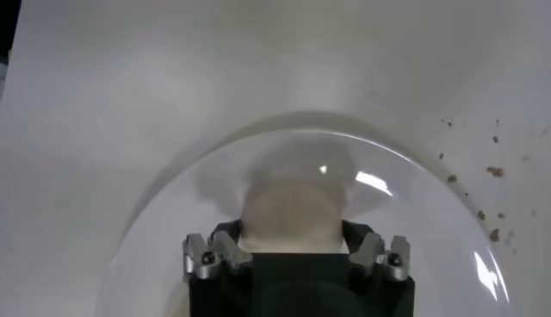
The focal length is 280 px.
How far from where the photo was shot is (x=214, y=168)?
0.223 m

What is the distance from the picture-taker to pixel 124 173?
9.63 inches

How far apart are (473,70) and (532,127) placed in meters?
0.076

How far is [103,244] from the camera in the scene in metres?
0.236

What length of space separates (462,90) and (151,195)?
11.79 inches

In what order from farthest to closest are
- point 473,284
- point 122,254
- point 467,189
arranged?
1. point 467,189
2. point 473,284
3. point 122,254

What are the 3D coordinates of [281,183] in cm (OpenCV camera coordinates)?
(0.3, 2.0, 23.3)

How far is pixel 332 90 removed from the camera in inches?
10.24

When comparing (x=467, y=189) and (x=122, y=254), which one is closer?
(x=122, y=254)

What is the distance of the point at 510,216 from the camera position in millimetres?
250

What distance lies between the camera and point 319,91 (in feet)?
0.852

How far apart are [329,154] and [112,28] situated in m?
0.232

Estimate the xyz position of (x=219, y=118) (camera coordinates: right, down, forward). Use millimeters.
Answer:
(-54, -37, 254)

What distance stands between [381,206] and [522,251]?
0.135 metres

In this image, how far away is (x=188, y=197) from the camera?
0.727 ft

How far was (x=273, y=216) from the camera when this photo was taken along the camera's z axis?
249 millimetres

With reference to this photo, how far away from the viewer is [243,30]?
10.43 inches

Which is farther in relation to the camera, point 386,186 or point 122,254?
point 386,186

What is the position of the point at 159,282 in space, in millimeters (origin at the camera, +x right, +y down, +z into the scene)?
(-93, 97, 220)

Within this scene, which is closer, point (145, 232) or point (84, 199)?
point (145, 232)

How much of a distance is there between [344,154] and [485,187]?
13.7cm

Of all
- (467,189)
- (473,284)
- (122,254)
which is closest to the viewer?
(122,254)

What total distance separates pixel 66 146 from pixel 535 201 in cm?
42.1
